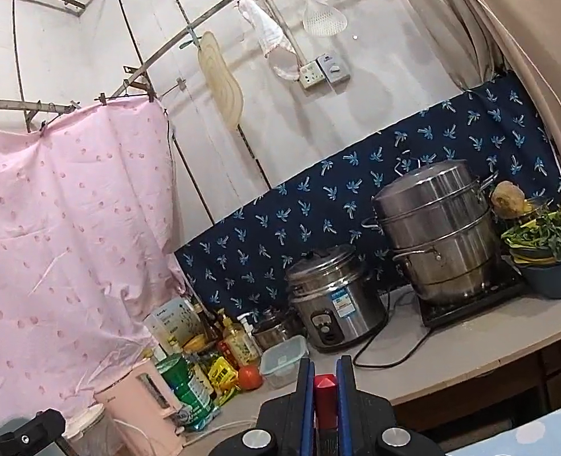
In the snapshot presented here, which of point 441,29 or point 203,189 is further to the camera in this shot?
point 203,189

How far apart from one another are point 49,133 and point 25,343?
0.73m

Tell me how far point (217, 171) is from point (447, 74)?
0.96 metres

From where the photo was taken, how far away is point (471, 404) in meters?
0.66

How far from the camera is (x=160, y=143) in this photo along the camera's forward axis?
1383mm

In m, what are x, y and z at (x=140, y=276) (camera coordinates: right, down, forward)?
(-0.502, 0.156, 1.188)

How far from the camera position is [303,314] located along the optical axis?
97.2cm

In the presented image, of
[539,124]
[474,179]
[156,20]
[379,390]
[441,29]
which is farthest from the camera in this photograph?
[156,20]

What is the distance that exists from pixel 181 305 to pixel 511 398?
1.23 metres

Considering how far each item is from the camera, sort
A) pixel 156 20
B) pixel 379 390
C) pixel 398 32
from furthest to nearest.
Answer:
pixel 156 20 > pixel 398 32 > pixel 379 390

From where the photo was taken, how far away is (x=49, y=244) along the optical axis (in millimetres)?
889

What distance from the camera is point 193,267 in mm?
1390

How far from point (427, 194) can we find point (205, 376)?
860 mm

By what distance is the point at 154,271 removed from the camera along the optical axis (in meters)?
1.25

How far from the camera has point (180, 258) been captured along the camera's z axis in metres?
1.40

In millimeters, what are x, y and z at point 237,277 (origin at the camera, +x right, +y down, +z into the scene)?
(-166, 187, 1351)

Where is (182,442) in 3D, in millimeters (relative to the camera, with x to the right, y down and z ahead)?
(-265, 522, 746)

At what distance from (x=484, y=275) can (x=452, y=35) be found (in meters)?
0.83

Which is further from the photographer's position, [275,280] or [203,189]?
[203,189]

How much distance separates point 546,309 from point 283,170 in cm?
100.4

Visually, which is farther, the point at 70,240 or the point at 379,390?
the point at 70,240

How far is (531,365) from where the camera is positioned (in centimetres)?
61.1

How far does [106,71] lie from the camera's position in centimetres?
149.0
